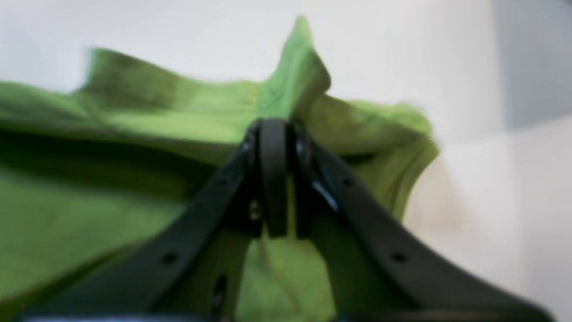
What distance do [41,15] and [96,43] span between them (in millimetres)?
60

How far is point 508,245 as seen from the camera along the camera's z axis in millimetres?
161

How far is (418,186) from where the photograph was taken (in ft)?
0.56

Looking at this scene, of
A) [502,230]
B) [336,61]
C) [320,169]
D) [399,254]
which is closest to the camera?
[399,254]

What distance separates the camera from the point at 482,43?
0.23 meters

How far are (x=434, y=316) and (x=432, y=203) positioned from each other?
14.7cm

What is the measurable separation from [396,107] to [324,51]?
0.239 ft

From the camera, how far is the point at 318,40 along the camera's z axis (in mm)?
227

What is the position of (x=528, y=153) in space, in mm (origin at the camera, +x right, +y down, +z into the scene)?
(164, -5, 188)

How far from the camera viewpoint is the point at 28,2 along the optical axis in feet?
0.75

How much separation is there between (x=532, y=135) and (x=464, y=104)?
0.05m

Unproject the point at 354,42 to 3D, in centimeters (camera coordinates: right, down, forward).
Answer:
(5.6, -9.7, 22.8)

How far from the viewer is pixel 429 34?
237 millimetres

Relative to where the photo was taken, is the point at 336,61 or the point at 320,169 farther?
the point at 336,61

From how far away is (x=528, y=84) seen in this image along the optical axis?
216 mm

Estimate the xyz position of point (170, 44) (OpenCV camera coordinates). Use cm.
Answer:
(-8.9, -9.0, 21.7)

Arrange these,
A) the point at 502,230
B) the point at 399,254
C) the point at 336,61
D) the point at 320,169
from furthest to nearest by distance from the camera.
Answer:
the point at 336,61 → the point at 502,230 → the point at 320,169 → the point at 399,254

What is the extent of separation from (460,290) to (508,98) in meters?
0.22

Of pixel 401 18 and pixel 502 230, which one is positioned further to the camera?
pixel 401 18

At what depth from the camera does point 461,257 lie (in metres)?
0.16

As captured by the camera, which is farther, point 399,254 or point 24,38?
point 24,38

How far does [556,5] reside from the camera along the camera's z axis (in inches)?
10.35

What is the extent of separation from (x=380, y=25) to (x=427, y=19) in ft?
0.15
